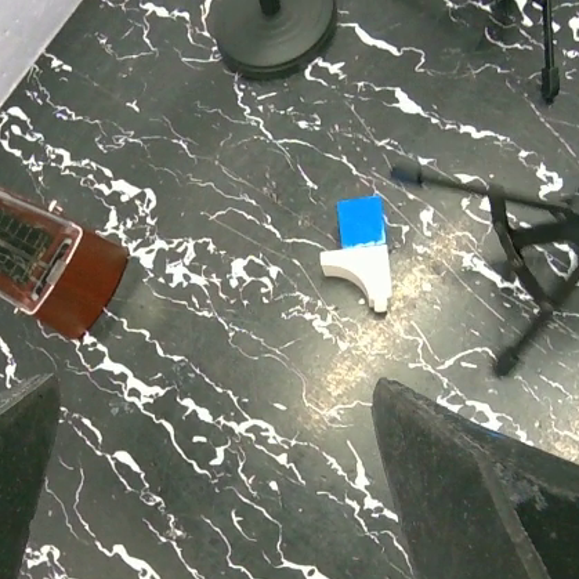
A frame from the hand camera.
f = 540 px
**If one arm comes in from the left edge of the photo and another from the right, which arm is nearer to the brown wooden metronome, right or left?**
left

**A vertical line starts at the photo's centre and slides sideways. To reach a side edge without ever crossing the brown wooden metronome, which way should it slide, left or right?**
right

